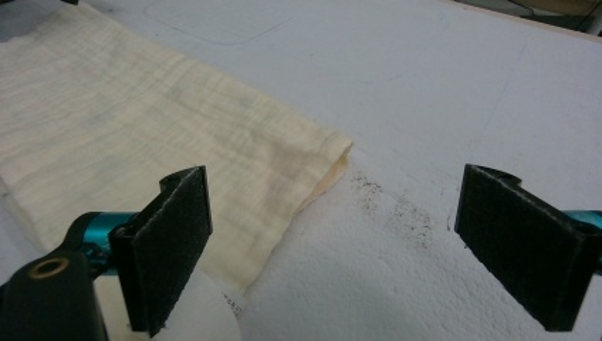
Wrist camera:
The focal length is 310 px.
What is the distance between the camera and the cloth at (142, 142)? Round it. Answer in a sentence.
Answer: The range from the camera to the cloth at (142, 142) is 19 cm.
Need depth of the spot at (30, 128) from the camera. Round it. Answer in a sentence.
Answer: The distance from the camera to the spot at (30, 128) is 20 cm.
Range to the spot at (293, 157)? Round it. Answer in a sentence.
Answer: The estimated depth of the spot at (293, 157) from the camera is 18 cm.
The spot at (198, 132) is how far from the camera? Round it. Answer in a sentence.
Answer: The spot at (198, 132) has a depth from the camera of 20 cm.
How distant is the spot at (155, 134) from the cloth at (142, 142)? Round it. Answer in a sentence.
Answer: The segment joining the cloth at (142, 142) and the spot at (155, 134) has a length of 1 cm.
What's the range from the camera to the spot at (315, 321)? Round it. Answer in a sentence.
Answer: The camera is separated from the spot at (315, 321) by 12 cm.
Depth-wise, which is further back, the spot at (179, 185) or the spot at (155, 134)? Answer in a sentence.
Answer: Ranking the spot at (179, 185) and the spot at (155, 134) by depth, the farther comes out as the spot at (155, 134).
